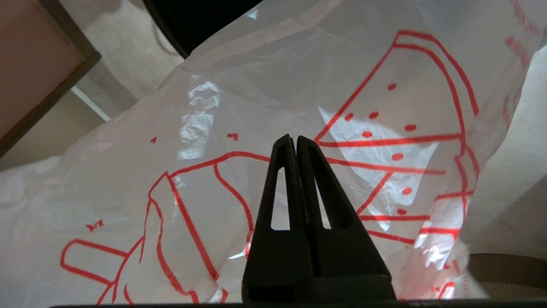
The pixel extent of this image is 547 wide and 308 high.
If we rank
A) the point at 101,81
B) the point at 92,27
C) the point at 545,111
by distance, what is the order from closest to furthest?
the point at 545,111 < the point at 92,27 < the point at 101,81

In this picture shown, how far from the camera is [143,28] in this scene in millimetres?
603

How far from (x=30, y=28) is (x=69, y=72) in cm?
11.7

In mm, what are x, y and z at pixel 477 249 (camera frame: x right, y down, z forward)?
(752, 346, 997)

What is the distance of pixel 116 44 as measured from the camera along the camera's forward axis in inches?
26.19

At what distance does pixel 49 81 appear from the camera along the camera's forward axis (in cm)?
62.4

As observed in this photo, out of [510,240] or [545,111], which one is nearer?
[545,111]

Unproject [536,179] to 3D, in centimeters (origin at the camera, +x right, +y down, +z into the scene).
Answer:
(63.3, 6.0, 65.3)

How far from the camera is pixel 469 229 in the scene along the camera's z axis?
906 mm

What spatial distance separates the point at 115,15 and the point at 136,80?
186 mm

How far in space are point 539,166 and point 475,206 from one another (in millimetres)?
222

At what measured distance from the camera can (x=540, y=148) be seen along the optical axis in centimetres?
57.6

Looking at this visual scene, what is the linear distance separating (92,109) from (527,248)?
1.52 meters

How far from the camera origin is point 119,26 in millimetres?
619

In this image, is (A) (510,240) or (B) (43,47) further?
(A) (510,240)

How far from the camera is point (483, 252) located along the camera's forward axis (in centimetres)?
100.3

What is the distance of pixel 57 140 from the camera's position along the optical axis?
2.640 ft
